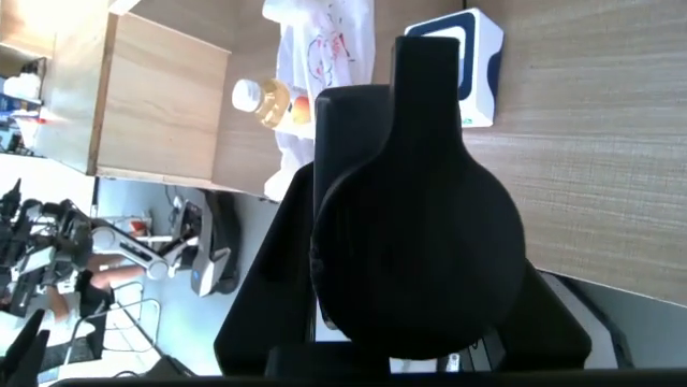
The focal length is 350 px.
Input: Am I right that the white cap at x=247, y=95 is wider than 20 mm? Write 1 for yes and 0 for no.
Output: 1
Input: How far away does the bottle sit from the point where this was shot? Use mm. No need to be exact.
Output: around 470 mm
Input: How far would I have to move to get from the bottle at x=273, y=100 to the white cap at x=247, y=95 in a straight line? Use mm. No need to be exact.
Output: around 35 mm
